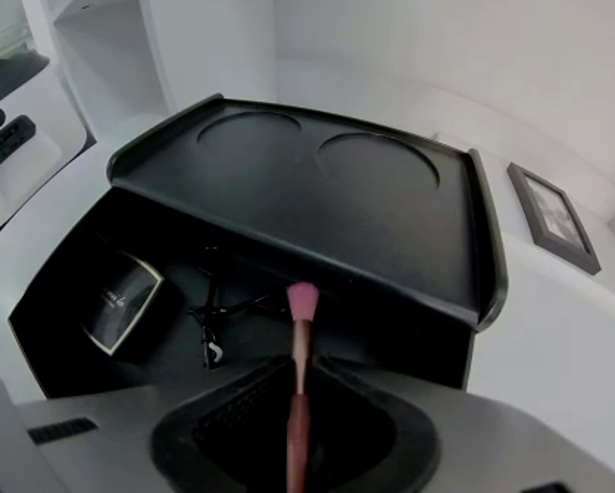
**Depth estimate for the point at column 362, row 197, please.
A. 11.9 cm
B. 5.8 cm**
A

**Guess how far the point at column 356, row 69 is from the lens.
A. 54.4 cm
B. 29.3 cm**
B

**Okay, the point at column 321, row 137 versus the point at column 196, row 171: which one's closer to the camera?
A. the point at column 321, row 137
B. the point at column 196, row 171**
B

**depth from camera for the point at column 237, row 353
A. 8.5 cm
B. 12.6 cm**
B

